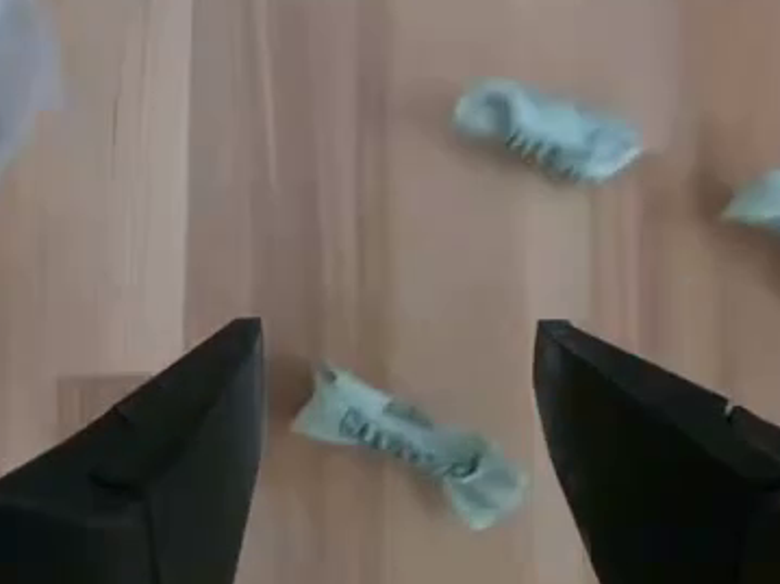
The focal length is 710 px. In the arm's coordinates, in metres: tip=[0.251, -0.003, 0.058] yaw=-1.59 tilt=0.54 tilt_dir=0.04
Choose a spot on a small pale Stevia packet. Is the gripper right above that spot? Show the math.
Small pale Stevia packet: pixel (353, 415)
Where the gripper would land: (394, 348)
Error right in the image ≈ -0.010 m
Error up in the image ≈ -0.016 m
Image right, in the arm's axes = (cos(yaw), sin(yaw)) = (cos(-1.59), sin(-1.59)) = (-0.019, -1.000)
Image up, in the arm's axes = (-sin(yaw), cos(yaw)) = (1.000, -0.019)
Move = error right × image right + error up × image up = -0.010 × (-0.019, -1.000) + (-0.016) × (1.000, -0.019) = (-0.016, 0.010) m
Target = tip + move = (0.251, -0.003) + (-0.016, 0.010) = (0.235, 0.007) m
Distance to move = √((-0.016)² + 0.010²) = 0.019 m
Lined up (within 0.02 m)? 0.019 < 0.02, so yes
